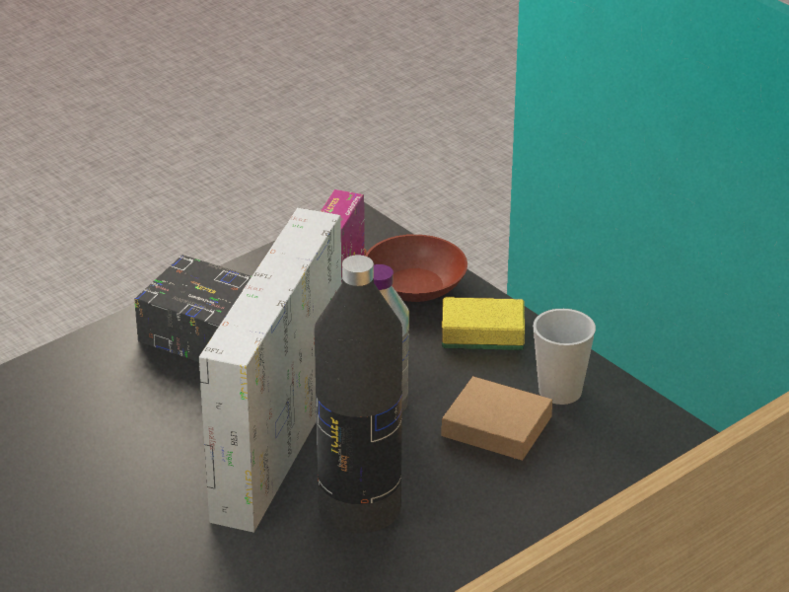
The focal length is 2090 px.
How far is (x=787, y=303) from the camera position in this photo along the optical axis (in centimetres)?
256.7

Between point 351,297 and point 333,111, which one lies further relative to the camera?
point 333,111

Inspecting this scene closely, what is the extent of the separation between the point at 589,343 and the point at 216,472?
0.451 meters

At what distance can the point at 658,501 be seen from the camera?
182.6 cm

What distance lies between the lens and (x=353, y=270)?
6.641ft

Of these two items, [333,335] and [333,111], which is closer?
[333,335]

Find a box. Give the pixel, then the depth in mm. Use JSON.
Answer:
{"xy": [266, 370], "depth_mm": 2119}

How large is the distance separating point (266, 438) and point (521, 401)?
0.317m

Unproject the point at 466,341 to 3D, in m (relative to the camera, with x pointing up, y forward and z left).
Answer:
(-0.054, 2.434, -0.083)

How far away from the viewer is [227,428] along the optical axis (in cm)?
210.6

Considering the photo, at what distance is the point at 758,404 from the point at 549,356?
0.477 metres

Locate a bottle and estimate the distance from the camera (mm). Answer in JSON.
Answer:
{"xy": [358, 405], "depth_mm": 2079}

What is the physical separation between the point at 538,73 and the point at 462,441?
2.190ft

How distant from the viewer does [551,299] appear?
9.648ft

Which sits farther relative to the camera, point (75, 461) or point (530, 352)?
point (530, 352)

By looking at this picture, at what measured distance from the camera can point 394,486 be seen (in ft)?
7.113

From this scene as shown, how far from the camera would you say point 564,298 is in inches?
114.82

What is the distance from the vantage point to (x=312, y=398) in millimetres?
2296

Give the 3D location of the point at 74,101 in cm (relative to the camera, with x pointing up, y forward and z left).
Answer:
(42.0, 450.1, 69.1)
